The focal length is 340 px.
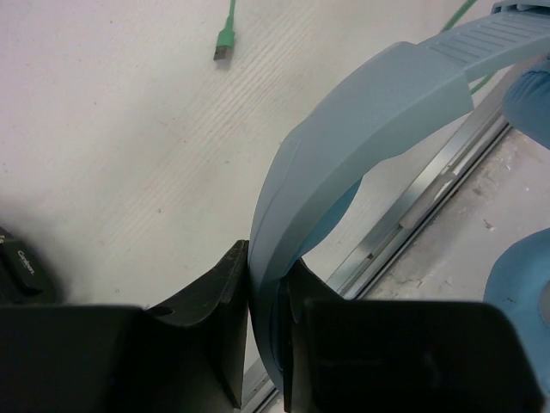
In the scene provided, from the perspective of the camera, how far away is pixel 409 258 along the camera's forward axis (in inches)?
12.43

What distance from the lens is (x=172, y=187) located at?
30.0cm

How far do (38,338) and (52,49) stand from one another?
33.5 centimetres

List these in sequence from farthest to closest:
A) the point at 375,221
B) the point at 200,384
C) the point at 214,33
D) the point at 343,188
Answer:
the point at 375,221
the point at 214,33
the point at 343,188
the point at 200,384

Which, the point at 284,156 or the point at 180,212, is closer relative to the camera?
the point at 284,156

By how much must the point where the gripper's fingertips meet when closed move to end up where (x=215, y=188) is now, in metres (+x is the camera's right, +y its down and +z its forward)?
(-0.050, -0.036, 0.154)

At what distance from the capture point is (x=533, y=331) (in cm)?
17.2

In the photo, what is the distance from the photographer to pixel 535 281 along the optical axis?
7.04 inches

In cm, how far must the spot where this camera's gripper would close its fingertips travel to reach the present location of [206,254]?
17.3

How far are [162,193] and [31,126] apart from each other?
0.12 metres

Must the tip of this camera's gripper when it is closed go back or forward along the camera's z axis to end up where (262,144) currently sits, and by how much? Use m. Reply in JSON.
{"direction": "forward", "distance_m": 0.151}

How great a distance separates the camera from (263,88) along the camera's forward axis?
0.967 ft

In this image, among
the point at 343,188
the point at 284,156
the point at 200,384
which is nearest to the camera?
the point at 200,384

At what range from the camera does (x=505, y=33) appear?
8.2cm

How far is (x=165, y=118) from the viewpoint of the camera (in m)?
0.29

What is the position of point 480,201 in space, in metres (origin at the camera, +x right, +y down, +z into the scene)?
(0.191, -0.008, 0.312)

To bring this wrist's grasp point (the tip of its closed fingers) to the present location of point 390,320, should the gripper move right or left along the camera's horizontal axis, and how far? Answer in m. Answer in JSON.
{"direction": "right", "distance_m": 0.017}

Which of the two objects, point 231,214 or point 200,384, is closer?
point 200,384

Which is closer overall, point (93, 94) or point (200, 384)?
point (200, 384)

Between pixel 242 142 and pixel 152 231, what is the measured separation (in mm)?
115

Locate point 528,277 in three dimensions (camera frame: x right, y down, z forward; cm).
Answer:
(13.8, 3.6, 18.1)

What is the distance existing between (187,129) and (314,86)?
0.12 metres

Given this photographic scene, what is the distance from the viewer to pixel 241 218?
30.8 cm

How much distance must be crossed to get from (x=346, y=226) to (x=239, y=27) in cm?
20.0

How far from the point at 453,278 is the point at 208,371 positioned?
318mm

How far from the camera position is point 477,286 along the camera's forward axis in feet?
1.06

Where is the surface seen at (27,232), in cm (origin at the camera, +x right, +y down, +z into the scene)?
(-22.5, 2.0, 29.8)
